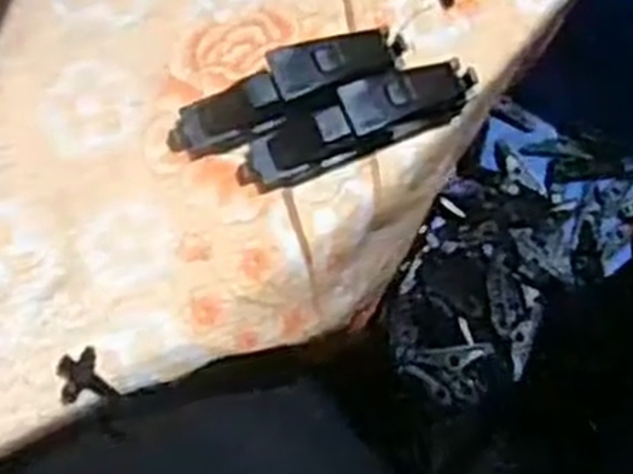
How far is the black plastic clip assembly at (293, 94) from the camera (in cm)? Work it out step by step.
Edges: (167, 143), (387, 34)
Actual span ≈ 8.2 cm
Apparent span = √((387 - 167)² + (143 - 34)²) = 246 px
Focal length ≈ 1020 px
Depth = focal length · actual span / apparent span = 1020 · 8.2 / 246 = 34.0 cm
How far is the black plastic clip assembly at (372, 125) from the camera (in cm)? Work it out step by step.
Edges: (243, 167), (473, 73)
Actual span ≈ 8.2 cm
Apparent span = √((473 - 243)² + (167 - 73)²) = 248 px
Depth = focal length · actual span / apparent span = 1020 · 8.2 / 248 = 33.7 cm
